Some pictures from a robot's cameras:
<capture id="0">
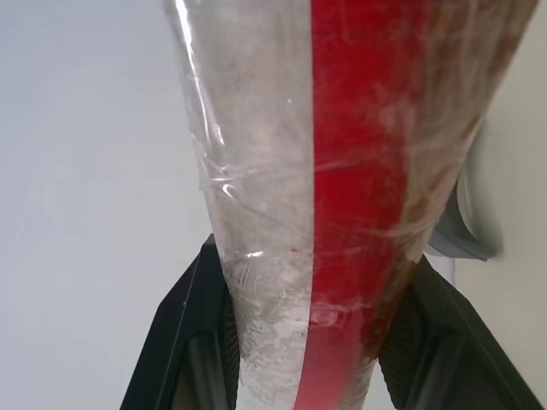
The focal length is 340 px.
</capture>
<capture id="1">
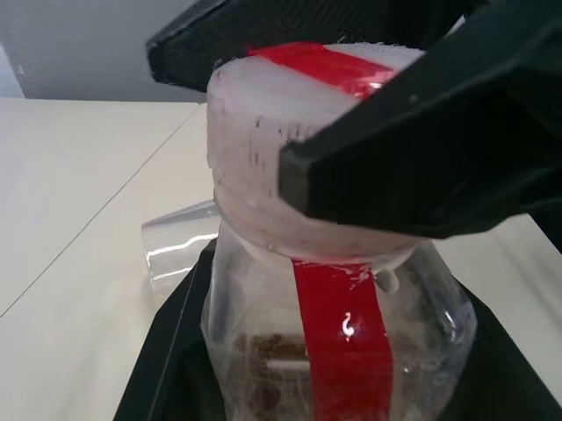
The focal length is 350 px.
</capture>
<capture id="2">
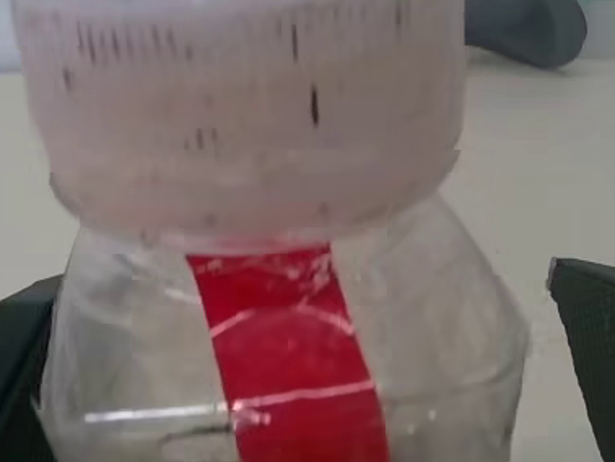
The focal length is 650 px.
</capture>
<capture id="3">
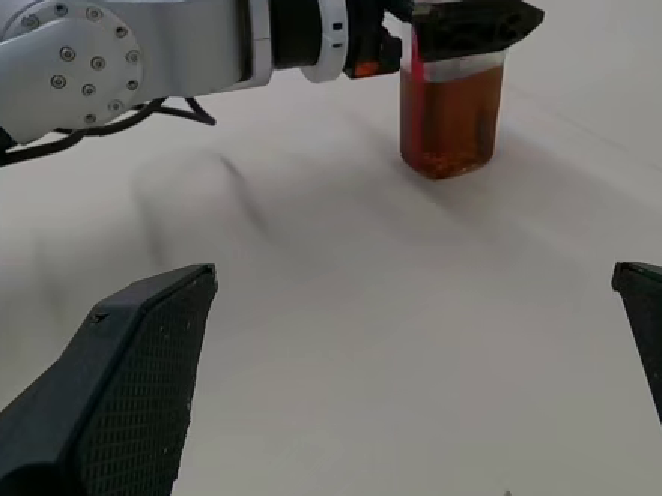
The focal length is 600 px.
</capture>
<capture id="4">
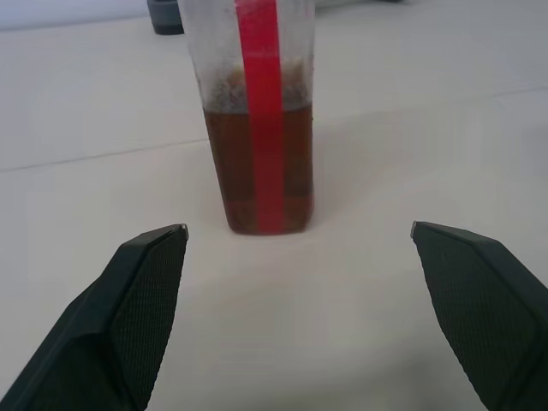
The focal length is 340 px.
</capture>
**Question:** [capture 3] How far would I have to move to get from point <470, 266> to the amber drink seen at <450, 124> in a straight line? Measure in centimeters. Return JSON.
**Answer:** {"answer_cm": 9}

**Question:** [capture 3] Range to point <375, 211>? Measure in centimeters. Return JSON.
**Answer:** {"answer_cm": 35}

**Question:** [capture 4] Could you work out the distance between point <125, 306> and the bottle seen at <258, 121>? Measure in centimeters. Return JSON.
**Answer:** {"answer_cm": 9}

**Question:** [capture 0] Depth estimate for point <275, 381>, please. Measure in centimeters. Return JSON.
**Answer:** {"answer_cm": 8}

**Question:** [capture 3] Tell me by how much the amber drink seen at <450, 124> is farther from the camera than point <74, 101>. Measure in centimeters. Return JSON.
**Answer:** {"answer_cm": 9}

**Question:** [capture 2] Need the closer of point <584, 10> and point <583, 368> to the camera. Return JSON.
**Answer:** {"answer": "point <583, 368>"}

